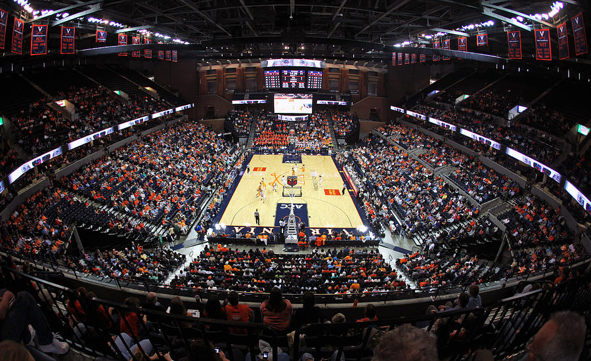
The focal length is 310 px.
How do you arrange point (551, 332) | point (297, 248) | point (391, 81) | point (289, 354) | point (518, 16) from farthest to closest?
point (391, 81) > point (297, 248) > point (518, 16) > point (289, 354) > point (551, 332)

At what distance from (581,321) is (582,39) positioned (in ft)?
44.5

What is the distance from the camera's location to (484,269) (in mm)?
15195

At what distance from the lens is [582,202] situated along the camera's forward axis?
15.2 meters

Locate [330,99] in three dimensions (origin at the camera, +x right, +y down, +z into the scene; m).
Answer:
(5.22, -12.05, 46.31)

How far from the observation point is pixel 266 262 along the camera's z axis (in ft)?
50.4

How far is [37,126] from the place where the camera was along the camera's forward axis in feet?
72.5

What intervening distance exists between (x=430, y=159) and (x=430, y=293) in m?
22.5

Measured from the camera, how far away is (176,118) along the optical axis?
4247cm

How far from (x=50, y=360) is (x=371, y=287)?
12.0 m

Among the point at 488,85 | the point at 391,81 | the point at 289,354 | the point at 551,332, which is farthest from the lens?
the point at 391,81

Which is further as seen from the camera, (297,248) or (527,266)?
(297,248)

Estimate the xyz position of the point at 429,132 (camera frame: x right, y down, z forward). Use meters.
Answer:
(15.34, -5.54, 35.78)

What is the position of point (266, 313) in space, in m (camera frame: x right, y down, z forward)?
(-0.45, 2.08, 4.87)

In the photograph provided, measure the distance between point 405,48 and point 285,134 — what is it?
936 inches

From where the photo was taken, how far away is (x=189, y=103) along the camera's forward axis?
145 ft

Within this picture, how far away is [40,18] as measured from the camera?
15117mm

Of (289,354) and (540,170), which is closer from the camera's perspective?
(289,354)

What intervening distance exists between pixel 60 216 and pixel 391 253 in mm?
19009

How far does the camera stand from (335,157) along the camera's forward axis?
3900cm

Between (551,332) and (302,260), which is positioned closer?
(551,332)

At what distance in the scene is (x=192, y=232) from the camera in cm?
2091

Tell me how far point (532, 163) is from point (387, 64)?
30.5 meters
